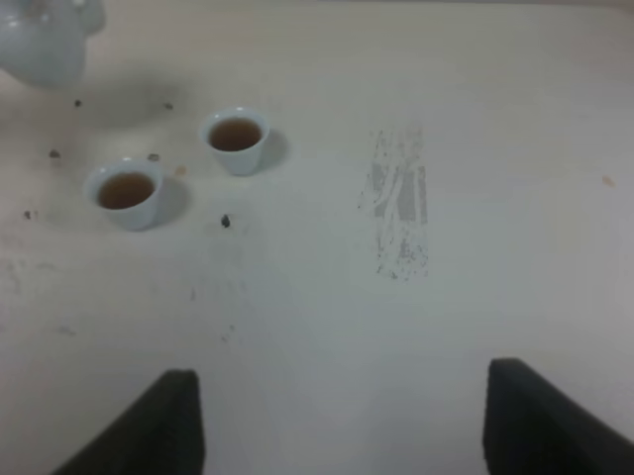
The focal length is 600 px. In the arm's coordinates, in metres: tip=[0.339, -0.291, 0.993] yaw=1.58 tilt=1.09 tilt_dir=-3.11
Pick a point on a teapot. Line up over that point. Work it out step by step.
Teapot: pixel (43, 32)
Where the gripper would land: below the image
Error right in the image ≈ -0.180 m
Error up in the image ≈ 0.312 m
Image right, in the arm's axes = (cos(yaw), sin(yaw)) = (cos(1.58), sin(1.58)) = (-0.009, 1.000)
Image up, in the arm's axes = (-sin(yaw), cos(yaw)) = (-1.000, -0.009)
Move = error right × image right + error up × image up = -0.180 × (-0.009, 1.000) + 0.312 × (-1.000, -0.009) = (-0.310, -0.183) m
Target = tip + move = (0.339, -0.291) + (-0.310, -0.183) = (0.029, -0.474) m
Length of the move = √((-0.310)² + (-0.183)²) = 0.360 m
Lined up already (within 0.02 m)? 0.360 ≥ 0.02, so no
